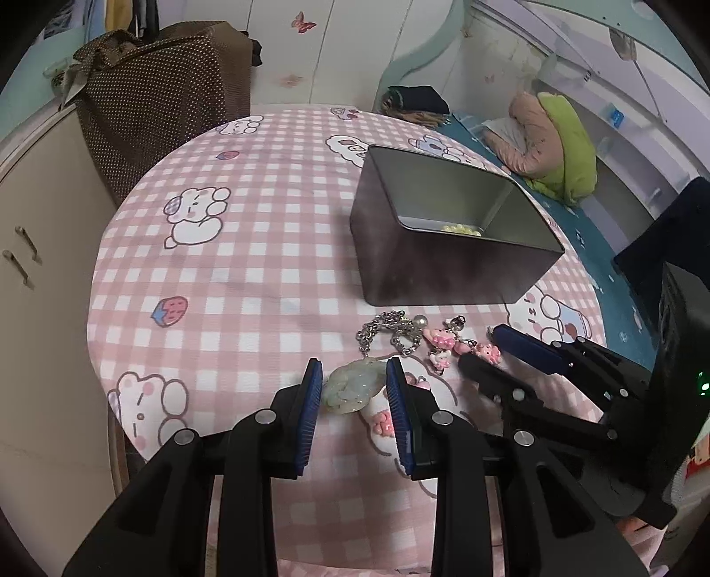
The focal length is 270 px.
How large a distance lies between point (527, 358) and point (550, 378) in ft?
0.167

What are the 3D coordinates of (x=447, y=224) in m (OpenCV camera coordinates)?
(0.089, -0.071, 0.251)

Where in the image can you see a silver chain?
[386, 331]

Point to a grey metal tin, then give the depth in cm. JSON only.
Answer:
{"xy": [444, 249], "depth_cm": 14.2}

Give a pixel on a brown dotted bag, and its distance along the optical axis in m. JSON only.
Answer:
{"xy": [164, 98], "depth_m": 0.453}

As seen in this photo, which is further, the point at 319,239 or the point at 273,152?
the point at 273,152

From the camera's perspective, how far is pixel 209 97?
0.514m

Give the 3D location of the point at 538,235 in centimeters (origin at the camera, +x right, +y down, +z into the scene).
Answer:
(15.1, -5.1, 18.7)

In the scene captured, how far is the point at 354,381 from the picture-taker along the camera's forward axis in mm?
126

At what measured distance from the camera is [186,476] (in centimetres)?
4.7

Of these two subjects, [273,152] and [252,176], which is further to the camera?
[273,152]

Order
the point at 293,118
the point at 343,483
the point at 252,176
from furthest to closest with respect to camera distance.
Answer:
the point at 293,118
the point at 252,176
the point at 343,483

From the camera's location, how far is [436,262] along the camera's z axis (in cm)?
15.1

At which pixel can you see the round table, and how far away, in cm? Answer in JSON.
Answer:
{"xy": [222, 249], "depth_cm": 18.3}

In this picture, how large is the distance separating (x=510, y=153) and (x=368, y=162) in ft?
4.866

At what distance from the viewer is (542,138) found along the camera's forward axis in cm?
100.1

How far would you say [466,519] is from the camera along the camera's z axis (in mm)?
40

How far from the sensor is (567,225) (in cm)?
103.8

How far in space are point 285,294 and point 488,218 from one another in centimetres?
20.9

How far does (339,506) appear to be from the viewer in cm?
10.9

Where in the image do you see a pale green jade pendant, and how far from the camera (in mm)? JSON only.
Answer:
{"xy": [354, 389], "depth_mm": 123}

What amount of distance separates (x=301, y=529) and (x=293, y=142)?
0.366 meters
